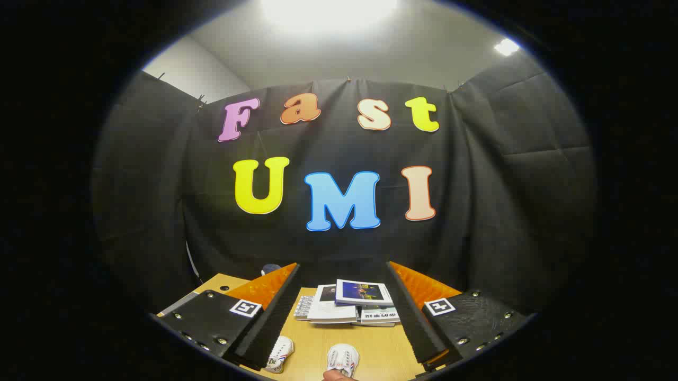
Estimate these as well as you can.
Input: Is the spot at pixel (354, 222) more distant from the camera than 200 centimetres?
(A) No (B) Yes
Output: (A)
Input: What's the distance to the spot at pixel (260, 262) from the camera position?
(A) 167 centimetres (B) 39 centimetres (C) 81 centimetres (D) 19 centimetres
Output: (C)
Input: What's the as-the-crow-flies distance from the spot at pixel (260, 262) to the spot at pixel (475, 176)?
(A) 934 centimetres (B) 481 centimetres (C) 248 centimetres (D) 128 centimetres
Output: (D)
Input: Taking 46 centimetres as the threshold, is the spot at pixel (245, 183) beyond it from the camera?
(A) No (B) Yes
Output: (B)
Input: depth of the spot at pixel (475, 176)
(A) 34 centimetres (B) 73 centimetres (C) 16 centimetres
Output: (B)
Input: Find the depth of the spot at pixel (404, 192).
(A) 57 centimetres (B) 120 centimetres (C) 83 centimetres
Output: (C)
